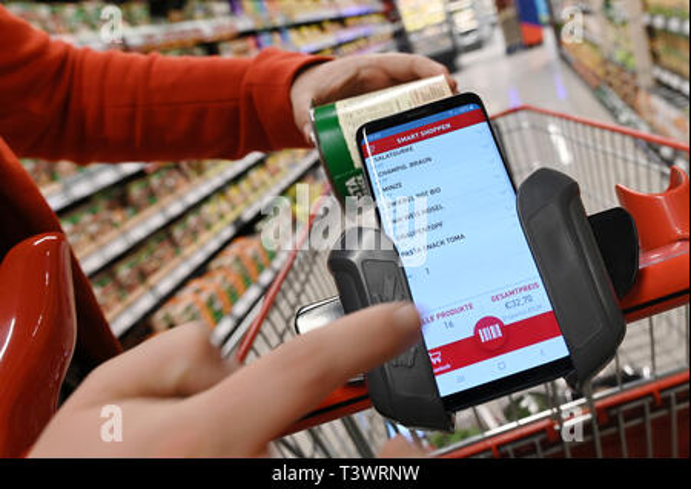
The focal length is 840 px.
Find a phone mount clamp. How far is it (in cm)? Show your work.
Pixel: (564, 273)
Endpoints: (324, 304), (638, 246)
Span in the image = √((638 − 324)² + (304 − 246)²) = 319 px
Physical span ≈ 15.6 cm
Distance from the camera = focal length × physical span / span in the image = 840 × 15.6 / 319 = 41.1 cm
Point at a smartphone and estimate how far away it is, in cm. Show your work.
Pixel: (464, 250)
Endpoints: (415, 109), (510, 391)
Span in the image = √((510 − 415)² + (391 − 109)²) = 298 px
Physical span ≈ 14.8 cm
Distance from the camera = focal length × physical span / span in the image = 840 × 14.8 / 298 = 41.7 cm
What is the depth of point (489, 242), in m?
0.414
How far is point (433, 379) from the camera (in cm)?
40.8
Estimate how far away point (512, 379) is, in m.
0.412
